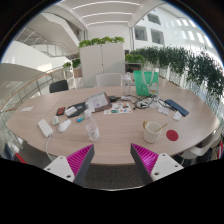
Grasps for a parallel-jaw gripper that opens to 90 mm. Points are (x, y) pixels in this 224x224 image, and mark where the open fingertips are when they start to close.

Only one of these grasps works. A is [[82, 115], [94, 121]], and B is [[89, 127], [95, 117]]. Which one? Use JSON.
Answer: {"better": "A", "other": "slips"}

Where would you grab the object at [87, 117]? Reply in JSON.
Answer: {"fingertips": [[82, 121], [95, 115]]}

